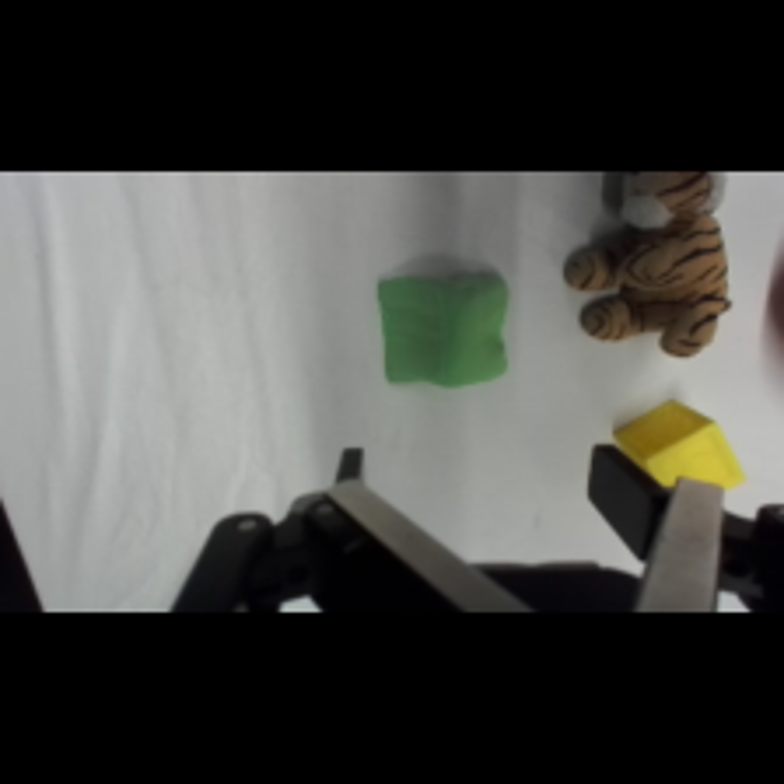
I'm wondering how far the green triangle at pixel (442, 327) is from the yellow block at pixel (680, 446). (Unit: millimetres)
Approx. 192 millimetres.
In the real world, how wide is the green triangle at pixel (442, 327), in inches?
Approx. 3.4 inches.
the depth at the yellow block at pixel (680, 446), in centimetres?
Approx. 30.4 centimetres.
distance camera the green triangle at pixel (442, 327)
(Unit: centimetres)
Approx. 29.3 centimetres.
